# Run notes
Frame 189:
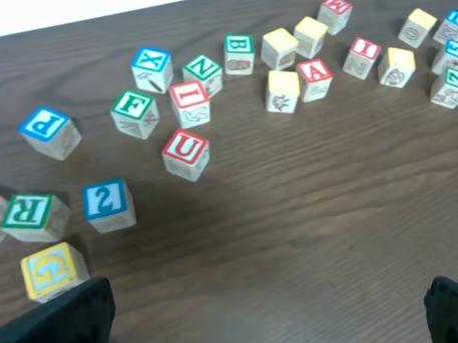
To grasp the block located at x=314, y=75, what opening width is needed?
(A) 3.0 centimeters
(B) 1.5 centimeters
A
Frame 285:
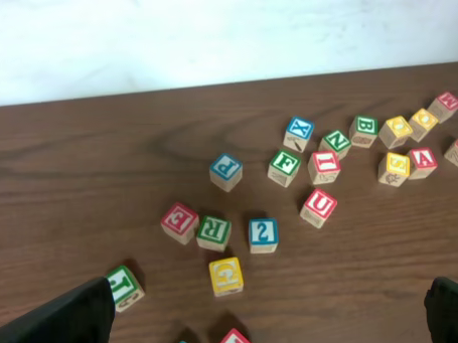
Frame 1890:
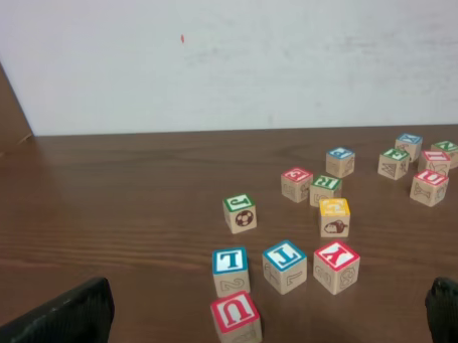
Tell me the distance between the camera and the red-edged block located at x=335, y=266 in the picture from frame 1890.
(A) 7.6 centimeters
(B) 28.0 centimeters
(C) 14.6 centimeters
B
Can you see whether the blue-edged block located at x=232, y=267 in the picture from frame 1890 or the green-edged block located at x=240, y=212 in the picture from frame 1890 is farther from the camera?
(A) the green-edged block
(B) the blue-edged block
A
